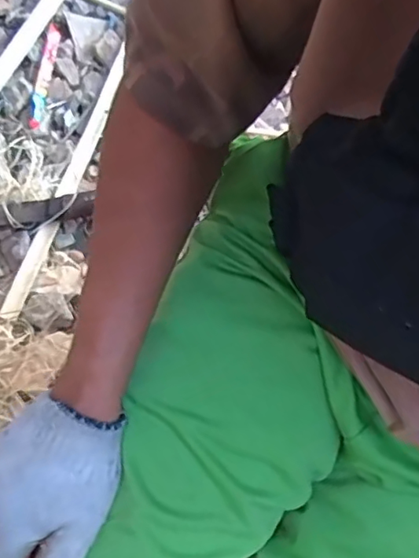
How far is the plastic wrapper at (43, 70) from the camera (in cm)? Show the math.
Edge pixels: (55, 23), (33, 131)
True size ≈ 16.5 cm
Apparent size = √((55 - 33)² + (131 - 23)²) = 110 px
Focal length ≈ 570 px
Distance = focal length × true size / apparent size = 570 × 16.5 / 110 = 85.5 cm
